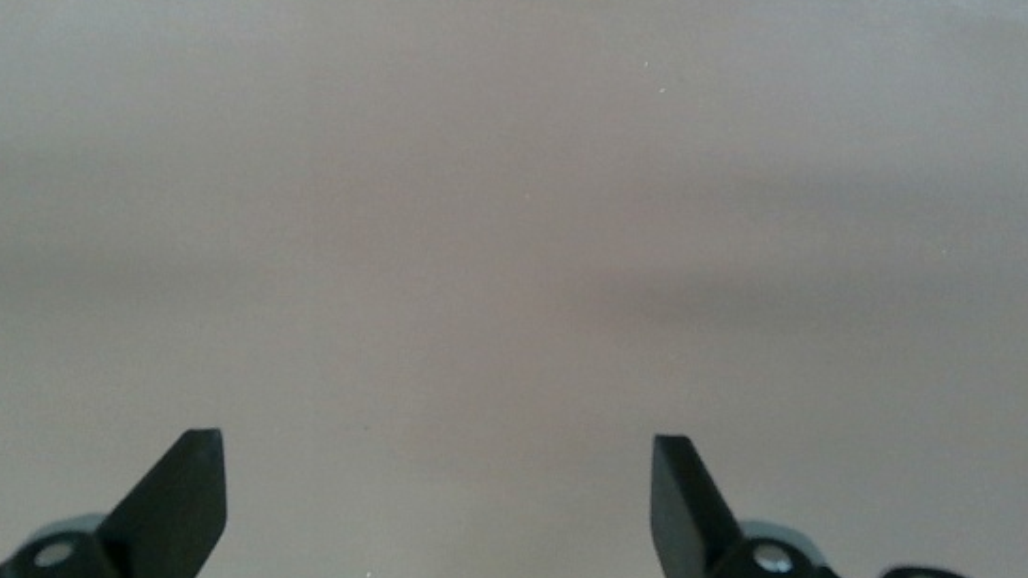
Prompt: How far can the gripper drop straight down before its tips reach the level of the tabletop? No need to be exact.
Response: I'd estimate 0.39 m.

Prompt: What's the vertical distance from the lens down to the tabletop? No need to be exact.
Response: It's 0.54 m up.

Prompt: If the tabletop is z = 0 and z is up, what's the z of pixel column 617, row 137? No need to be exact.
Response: It's 0.00 m up.

